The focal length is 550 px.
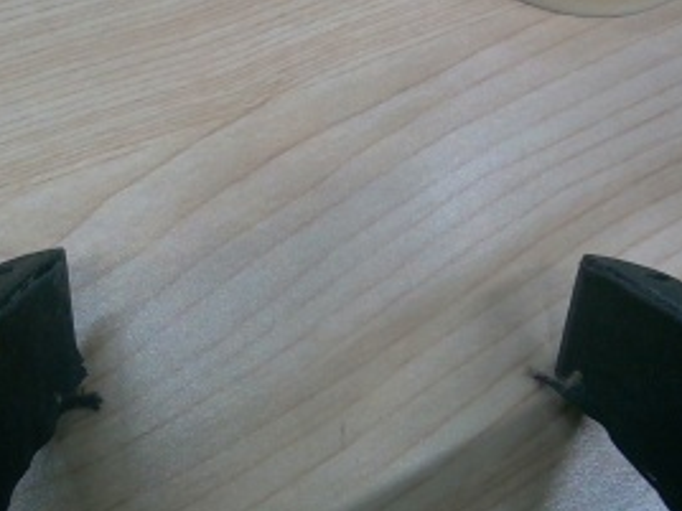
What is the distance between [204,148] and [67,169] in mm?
29

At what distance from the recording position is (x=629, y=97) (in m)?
0.136

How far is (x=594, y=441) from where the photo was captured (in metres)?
0.099

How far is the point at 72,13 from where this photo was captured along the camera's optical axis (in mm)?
128

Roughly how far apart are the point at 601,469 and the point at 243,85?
4.03 inches

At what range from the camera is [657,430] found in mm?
76

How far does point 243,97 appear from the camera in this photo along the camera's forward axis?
0.122m

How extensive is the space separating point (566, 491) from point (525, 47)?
0.100 metres

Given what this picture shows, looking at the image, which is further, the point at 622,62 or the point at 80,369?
the point at 622,62

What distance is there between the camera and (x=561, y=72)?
13.7 cm

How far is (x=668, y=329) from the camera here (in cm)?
7.3

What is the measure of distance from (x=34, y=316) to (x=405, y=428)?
62 mm

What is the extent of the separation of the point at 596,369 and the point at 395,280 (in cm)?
3.6

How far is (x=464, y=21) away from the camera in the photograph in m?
0.141

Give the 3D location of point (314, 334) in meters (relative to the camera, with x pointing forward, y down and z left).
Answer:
(0.100, 0.014, 0.005)

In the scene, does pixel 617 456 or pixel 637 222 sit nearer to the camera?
pixel 617 456

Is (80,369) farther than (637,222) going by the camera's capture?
No

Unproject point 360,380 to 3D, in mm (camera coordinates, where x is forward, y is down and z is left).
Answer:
(97, 22, -3)

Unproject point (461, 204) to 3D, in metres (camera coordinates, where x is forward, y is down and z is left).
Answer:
(0.117, -0.010, -0.024)

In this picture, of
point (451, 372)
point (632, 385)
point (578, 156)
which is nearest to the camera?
point (632, 385)

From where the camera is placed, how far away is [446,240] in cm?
11.3

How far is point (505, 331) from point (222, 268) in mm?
53

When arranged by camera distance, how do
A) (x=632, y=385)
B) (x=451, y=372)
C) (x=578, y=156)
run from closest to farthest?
(x=632, y=385)
(x=451, y=372)
(x=578, y=156)
